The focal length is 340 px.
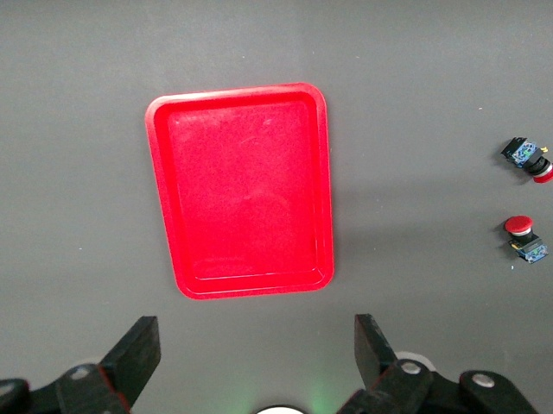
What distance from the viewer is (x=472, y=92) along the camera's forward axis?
51.0cm

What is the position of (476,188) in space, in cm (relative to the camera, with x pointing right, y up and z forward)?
(32.8, 3.7, 55.2)

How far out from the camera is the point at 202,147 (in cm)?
52.7

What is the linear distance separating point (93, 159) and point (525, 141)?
670mm

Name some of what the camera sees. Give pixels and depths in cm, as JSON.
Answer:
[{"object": "red buttons", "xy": [522, 237], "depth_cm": 55.0}, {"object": "red tray", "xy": [242, 189], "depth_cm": 54.6}]

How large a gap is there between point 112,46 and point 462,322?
2.474 feet

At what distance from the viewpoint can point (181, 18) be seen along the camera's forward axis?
0.475 metres

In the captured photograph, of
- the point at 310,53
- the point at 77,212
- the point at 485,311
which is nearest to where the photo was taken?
the point at 310,53

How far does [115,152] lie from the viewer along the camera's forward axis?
0.527m

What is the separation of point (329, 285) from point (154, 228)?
0.321 metres

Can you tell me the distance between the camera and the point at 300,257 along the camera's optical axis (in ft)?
1.906

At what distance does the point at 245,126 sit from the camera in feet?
1.700

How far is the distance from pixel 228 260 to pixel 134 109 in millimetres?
285

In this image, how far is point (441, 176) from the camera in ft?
1.790

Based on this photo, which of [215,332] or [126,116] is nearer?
[126,116]

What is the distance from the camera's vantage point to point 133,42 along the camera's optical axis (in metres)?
0.483

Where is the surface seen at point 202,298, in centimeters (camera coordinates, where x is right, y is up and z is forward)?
(-13.2, -15.2, 57.7)

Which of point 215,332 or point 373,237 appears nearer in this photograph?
point 373,237
